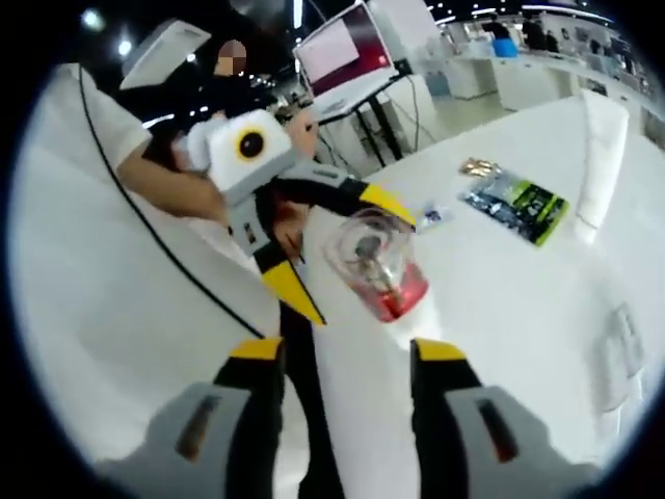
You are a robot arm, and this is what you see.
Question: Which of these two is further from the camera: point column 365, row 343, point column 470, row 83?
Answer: Point column 470, row 83.

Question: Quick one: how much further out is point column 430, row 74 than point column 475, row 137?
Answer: 258.3 cm.

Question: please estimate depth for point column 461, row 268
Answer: 23.7 cm.

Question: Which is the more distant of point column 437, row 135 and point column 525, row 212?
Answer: Point column 437, row 135.

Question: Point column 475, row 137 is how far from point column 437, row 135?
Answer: 180.2 cm.

